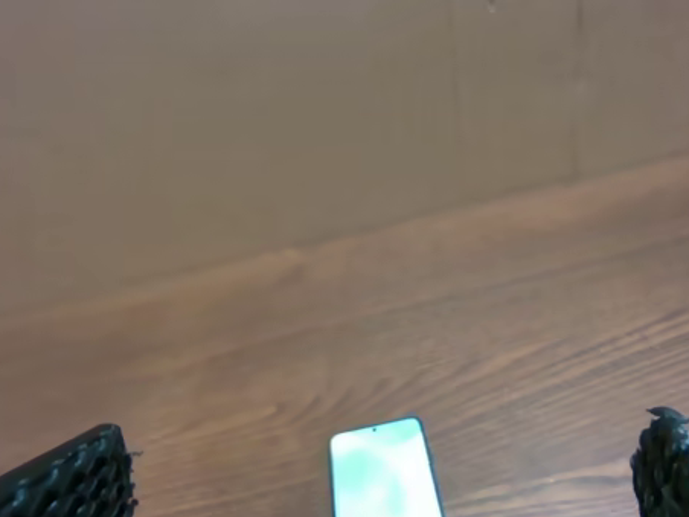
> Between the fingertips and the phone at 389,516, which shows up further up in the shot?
the fingertips
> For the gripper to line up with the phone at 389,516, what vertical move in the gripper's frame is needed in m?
0.23 meters down
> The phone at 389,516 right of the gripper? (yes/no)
yes
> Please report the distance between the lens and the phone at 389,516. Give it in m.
~0.34 meters
